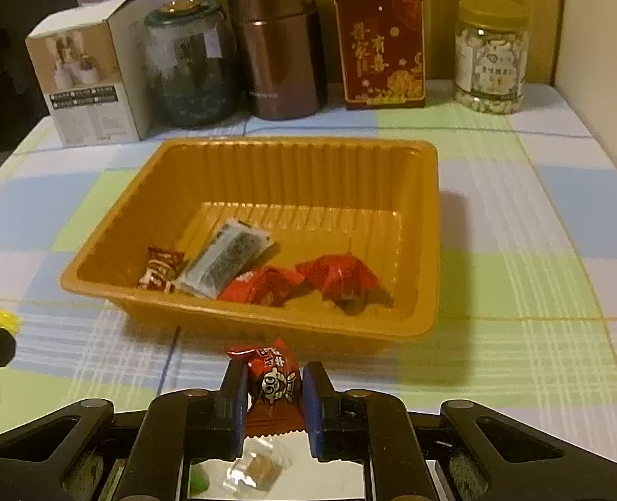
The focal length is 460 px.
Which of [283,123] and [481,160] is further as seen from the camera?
[283,123]

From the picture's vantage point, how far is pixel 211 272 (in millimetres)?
374

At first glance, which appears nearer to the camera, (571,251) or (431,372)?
(431,372)

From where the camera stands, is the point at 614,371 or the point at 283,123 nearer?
the point at 614,371

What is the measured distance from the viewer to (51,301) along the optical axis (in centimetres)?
39.3

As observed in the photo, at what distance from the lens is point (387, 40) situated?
1.718ft

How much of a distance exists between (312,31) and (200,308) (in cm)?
40.1

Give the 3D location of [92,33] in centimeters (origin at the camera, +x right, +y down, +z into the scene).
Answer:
(-26.2, -27.2, 48.4)

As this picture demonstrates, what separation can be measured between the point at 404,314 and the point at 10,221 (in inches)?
18.88

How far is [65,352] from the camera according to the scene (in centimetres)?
35.0

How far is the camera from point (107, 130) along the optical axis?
0.585m

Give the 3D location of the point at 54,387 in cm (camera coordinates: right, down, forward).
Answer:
(-20.5, 11.1, 32.4)

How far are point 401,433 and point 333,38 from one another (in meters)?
0.611

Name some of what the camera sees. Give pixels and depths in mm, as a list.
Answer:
- orange plastic tray [424,229]: 326 mm
- red snack packet [272,379]: 132 mm

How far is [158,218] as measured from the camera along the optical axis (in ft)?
1.399

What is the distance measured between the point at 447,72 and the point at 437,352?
478mm

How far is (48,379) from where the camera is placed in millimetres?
330

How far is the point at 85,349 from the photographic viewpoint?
0.352 meters
